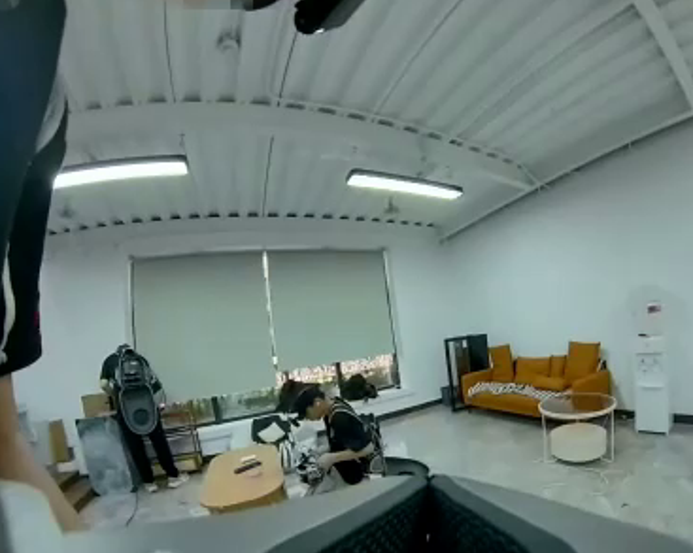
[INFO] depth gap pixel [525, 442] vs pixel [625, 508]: 1.14 m
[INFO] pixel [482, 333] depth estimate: 3.50 m
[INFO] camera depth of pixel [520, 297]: 2.92 m
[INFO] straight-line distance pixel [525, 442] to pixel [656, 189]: 2.56 m
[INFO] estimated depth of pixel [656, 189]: 1.49 m
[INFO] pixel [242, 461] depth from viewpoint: 1.65 m
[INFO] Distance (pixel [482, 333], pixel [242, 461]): 3.22 m
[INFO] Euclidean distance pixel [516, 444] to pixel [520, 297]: 1.78 m
